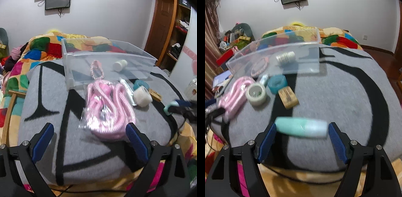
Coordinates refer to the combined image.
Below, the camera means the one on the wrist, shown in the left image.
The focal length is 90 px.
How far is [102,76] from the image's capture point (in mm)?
200

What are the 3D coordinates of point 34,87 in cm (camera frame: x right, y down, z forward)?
(-14.3, -2.5, 17.2)

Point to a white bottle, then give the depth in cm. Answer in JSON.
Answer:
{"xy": [119, 64], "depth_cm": 19.3}

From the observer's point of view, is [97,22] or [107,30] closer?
[97,22]

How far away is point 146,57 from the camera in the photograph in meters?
0.20

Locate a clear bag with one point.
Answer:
(105,109)

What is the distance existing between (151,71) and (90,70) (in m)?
0.20

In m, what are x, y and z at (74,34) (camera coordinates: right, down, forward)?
(-0.211, -0.613, 0.720)

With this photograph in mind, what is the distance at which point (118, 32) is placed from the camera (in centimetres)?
159.3

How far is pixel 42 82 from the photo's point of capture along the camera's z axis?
0.613 ft

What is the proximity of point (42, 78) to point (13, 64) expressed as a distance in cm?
77.5

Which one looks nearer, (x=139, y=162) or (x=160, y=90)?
(x=139, y=162)

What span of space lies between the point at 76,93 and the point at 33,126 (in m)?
0.10

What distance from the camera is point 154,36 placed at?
155.5 centimetres

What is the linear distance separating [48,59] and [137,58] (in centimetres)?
56.3

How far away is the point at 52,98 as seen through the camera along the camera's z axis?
0.16m

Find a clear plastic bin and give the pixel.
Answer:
[105, 56]

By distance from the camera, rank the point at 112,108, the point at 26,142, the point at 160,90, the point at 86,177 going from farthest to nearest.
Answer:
the point at 160,90, the point at 112,108, the point at 86,177, the point at 26,142

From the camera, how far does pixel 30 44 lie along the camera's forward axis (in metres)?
0.45

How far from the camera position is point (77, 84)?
19.1 centimetres
